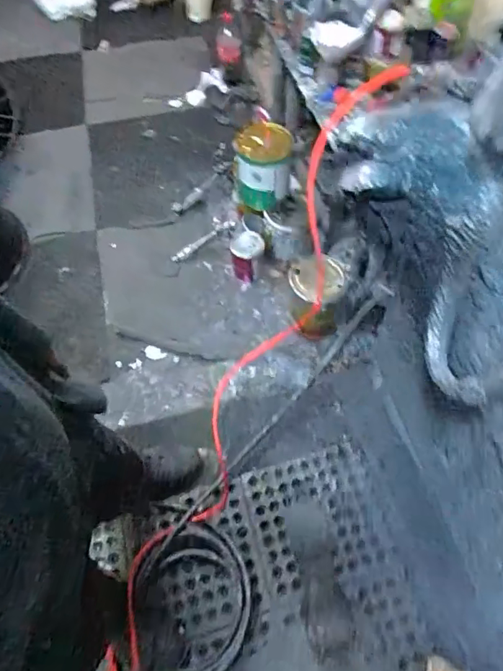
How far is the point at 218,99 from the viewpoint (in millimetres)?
2005

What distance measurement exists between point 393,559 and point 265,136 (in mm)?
1131

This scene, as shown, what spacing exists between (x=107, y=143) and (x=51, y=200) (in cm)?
29.7

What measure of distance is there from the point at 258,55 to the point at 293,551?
1.696m

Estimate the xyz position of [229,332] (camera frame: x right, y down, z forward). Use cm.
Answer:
(-6.6, -1.9, 153.1)

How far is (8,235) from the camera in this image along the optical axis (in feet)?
5.297

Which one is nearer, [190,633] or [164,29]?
[190,633]

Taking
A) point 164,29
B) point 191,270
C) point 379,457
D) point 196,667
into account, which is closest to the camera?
point 196,667

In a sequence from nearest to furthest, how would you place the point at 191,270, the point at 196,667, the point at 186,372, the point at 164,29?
the point at 196,667
the point at 186,372
the point at 191,270
the point at 164,29

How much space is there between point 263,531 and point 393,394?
471 mm

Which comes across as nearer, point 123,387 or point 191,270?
point 123,387

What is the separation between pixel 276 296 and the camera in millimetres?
1608

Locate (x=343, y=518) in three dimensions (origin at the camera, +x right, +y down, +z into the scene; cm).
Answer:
(22.4, 43.4, 126.7)

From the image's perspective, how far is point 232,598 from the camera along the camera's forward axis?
1203 mm

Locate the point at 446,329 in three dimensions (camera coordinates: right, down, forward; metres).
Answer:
(0.321, -0.014, 0.815)

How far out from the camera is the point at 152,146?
6.099 feet

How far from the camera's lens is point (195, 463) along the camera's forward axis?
1346 mm

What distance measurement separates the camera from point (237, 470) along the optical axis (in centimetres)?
133.2

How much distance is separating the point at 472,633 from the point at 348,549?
0.287m

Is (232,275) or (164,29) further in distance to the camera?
(164,29)

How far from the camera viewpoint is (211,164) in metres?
1.767

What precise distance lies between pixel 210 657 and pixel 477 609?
0.567 m

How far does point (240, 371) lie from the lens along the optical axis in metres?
1.452
